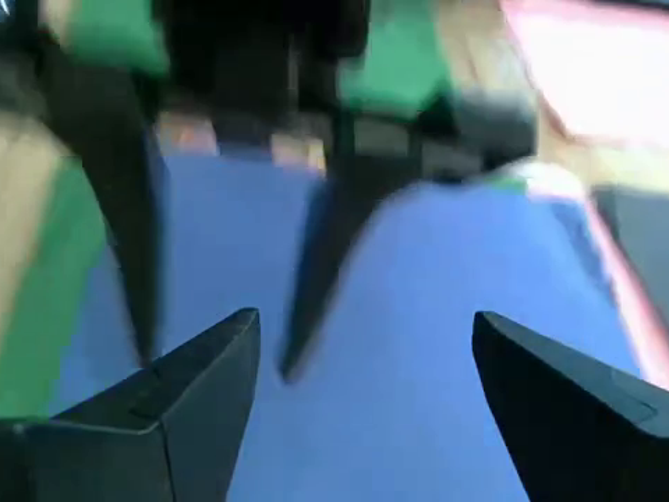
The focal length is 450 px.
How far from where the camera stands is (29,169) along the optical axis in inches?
9.92

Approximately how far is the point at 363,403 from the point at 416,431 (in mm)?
29

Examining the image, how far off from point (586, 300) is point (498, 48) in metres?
0.269

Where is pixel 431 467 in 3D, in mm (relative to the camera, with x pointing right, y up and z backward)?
(45, -101, -210)

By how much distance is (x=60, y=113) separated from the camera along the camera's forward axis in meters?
0.123

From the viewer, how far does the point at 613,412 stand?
62 millimetres

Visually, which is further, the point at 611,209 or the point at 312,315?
the point at 611,209

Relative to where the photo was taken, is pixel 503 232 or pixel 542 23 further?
pixel 542 23

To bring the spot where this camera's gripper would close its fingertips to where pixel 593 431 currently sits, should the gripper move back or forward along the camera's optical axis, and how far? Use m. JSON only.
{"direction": "back", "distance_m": 0.043}

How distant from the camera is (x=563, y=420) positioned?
0.238 ft

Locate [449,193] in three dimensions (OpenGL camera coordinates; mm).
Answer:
(79, 40, -313)

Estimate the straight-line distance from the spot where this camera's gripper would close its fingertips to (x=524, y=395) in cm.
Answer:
3.7

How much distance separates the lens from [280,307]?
239 mm

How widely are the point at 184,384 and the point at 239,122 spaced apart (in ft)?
0.320

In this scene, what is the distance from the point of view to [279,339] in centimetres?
22.9

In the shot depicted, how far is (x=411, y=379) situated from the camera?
233 mm

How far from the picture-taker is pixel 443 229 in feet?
0.964

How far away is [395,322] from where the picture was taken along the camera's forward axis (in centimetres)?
24.9

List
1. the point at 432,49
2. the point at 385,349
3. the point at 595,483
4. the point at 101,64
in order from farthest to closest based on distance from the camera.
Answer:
the point at 432,49 → the point at 385,349 → the point at 101,64 → the point at 595,483

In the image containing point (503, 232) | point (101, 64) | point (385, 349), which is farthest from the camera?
point (503, 232)

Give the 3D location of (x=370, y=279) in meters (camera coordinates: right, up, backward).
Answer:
(0.020, -0.016, -0.261)

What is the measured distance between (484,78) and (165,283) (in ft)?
1.054

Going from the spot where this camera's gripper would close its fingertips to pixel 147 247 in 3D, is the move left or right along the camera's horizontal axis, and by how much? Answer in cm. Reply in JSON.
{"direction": "left", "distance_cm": 6.4}

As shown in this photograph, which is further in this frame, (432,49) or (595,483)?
(432,49)

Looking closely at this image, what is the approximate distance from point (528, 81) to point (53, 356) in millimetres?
421

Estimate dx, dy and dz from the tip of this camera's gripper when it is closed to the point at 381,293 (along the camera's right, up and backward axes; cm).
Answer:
(1.7, -0.5, -14.8)
